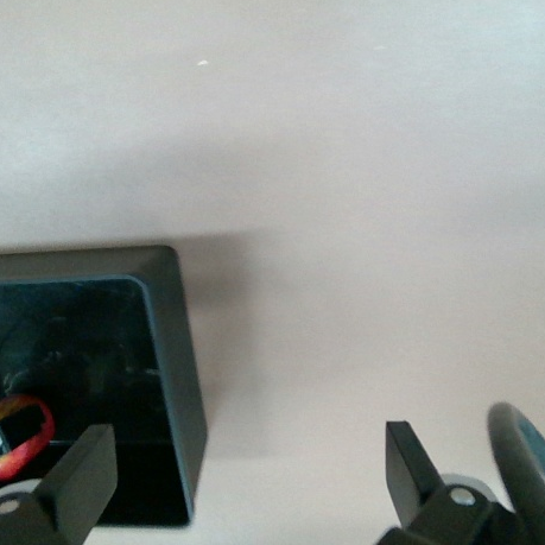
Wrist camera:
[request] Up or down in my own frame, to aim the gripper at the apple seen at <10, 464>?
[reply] down
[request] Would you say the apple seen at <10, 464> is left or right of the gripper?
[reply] left
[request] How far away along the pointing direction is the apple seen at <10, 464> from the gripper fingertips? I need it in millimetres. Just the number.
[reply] 241
